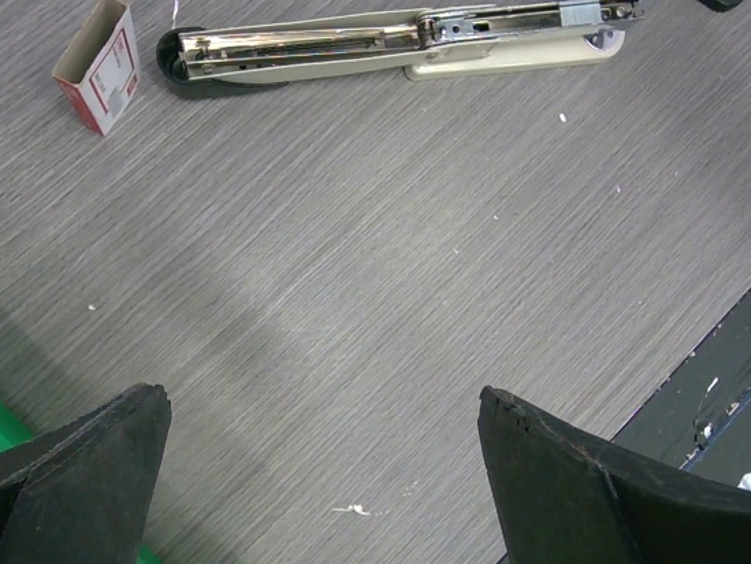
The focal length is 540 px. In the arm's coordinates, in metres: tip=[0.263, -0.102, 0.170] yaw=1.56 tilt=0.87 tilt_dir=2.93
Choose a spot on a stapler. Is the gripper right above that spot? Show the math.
Stapler: pixel (476, 40)
Spot straight below the gripper: (259, 356)
Gap right in the image ≈ 0.117 m
Gap up in the image ≈ 0.176 m
Image right, in the arm's axes = (cos(yaw), sin(yaw)) = (cos(1.56), sin(1.56)) = (0.011, 1.000)
Image up, in the arm's axes = (-sin(yaw), cos(yaw)) = (-1.000, 0.011)
Move = gap right × image right + gap up × image up = 0.117 × (0.011, 1.000) + 0.176 × (-1.000, 0.011) = (-0.175, 0.119) m
Target = tip + move = (0.263, -0.102) + (-0.175, 0.119) = (0.088, 0.017) m
Distance to move = √((-0.175)² + 0.119²) = 0.212 m
Lined up (within 0.02 m)? 0.212 ≥ 0.02, so no
